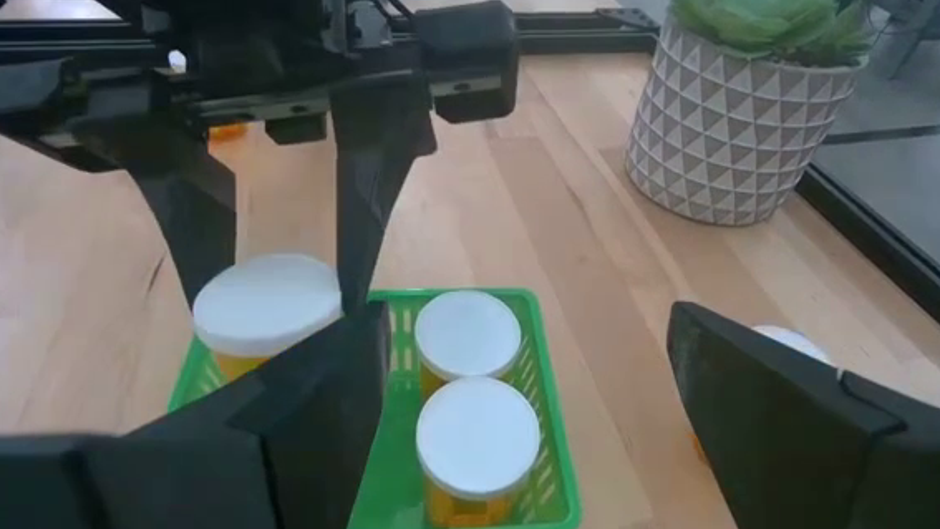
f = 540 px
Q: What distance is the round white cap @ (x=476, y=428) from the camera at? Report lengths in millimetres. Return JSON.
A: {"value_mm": 193}
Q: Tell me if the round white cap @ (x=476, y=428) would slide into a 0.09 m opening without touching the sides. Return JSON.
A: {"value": true}
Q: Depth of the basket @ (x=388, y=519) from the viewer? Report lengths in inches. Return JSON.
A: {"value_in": 9.1}
